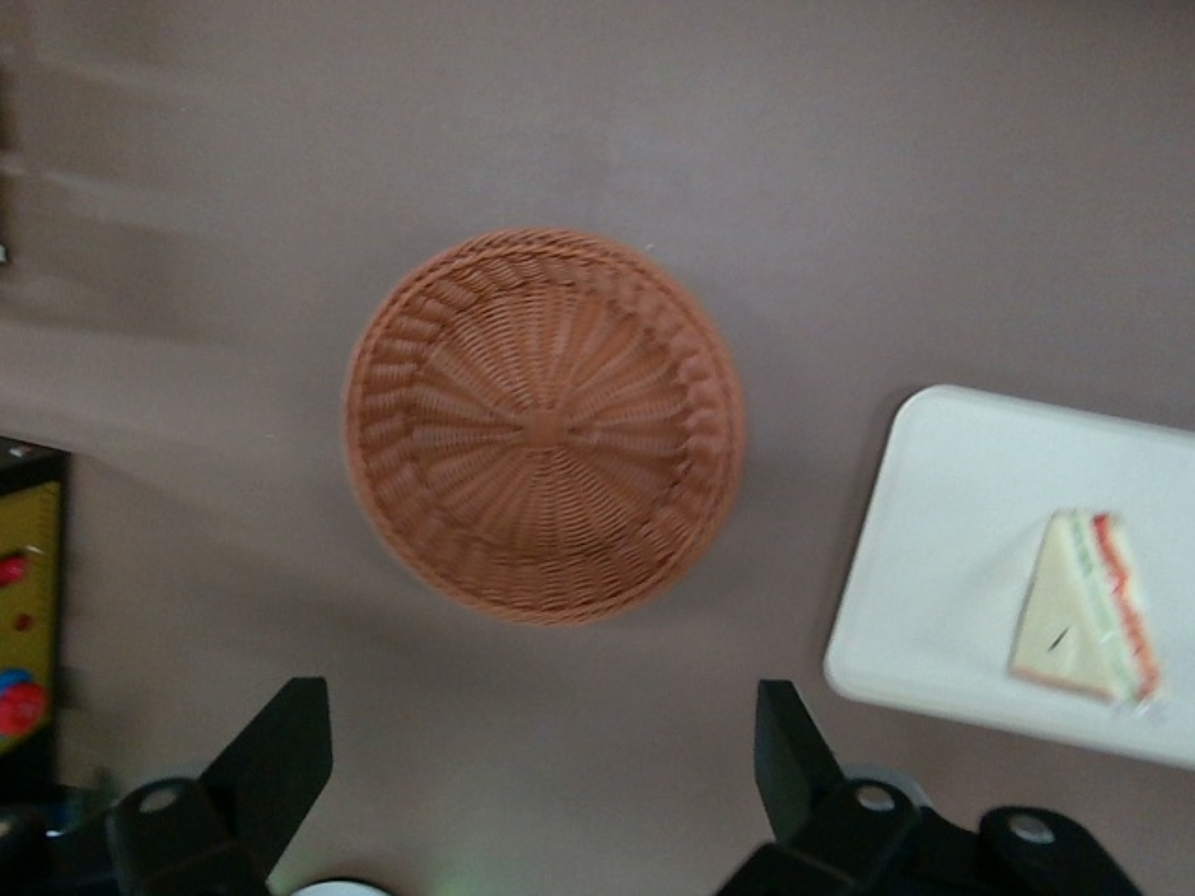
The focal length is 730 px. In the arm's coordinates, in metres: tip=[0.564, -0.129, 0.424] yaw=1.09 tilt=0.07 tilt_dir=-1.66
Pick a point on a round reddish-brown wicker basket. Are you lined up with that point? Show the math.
Round reddish-brown wicker basket: pixel (546, 420)
Where the gripper would land: (618, 424)
Offset right in the picture ≈ -0.056 m
Offset up in the picture ≈ 0.003 m
Picture right, in the arm's axes = (cos(yaw), sin(yaw)) = (cos(1.09), sin(1.09)) = (0.462, 0.887)
Picture up, in the arm's axes = (-sin(yaw), cos(yaw)) = (-0.887, 0.462)
Move = offset right * picture right + offset up * picture up = -0.056 * (0.462, 0.887) + 0.003 * (-0.887, 0.462) = (-0.029, -0.048) m
New position = tip + move = (0.564, -0.129) + (-0.029, -0.048) = (0.535, -0.177) m
Distance to move = sqrt((-0.029)^2 + (-0.048)^2) = 0.056 m
Lined up (within 0.02 m)? 0.056 >= 0.02, so no
